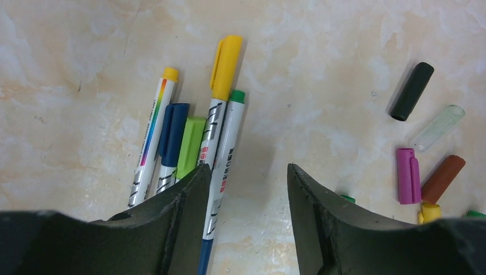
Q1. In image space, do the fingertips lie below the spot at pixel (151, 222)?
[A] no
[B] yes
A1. A

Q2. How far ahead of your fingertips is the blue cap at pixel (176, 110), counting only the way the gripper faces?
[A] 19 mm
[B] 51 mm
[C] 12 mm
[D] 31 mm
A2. D

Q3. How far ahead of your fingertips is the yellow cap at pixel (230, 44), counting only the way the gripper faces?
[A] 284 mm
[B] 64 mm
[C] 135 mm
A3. B

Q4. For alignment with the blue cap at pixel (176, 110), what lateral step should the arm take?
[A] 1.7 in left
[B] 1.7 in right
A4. A

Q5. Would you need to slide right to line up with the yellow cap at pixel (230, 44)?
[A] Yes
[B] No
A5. B

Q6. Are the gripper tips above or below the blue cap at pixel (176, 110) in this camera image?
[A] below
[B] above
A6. A

